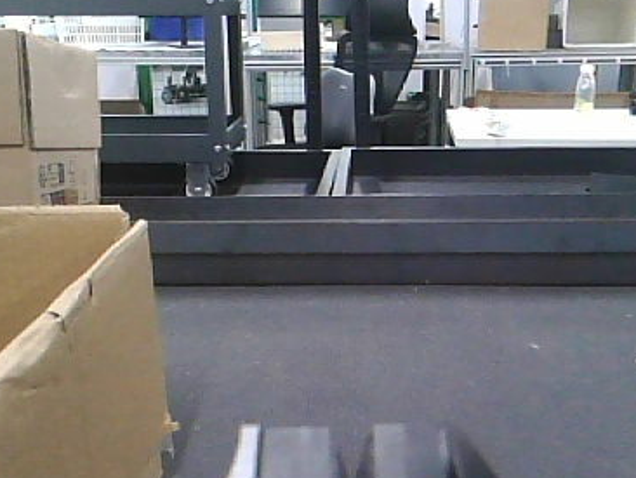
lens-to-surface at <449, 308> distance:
0.90 metres
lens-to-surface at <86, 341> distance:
0.44 metres
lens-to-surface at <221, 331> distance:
0.86 metres
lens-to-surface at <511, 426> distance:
0.67 metres
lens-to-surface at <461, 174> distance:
1.82 metres
